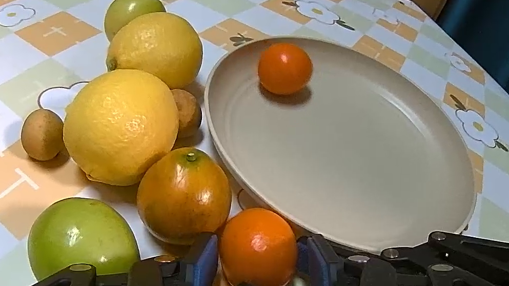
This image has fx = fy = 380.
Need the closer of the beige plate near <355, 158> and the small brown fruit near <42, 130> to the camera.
The small brown fruit
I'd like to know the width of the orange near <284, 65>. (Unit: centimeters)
About 3.9 centimeters
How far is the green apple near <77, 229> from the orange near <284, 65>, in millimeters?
About 178 millimeters
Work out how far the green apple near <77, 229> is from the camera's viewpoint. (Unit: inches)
About 4.9 inches
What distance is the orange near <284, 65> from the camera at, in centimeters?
About 25.7 centimeters
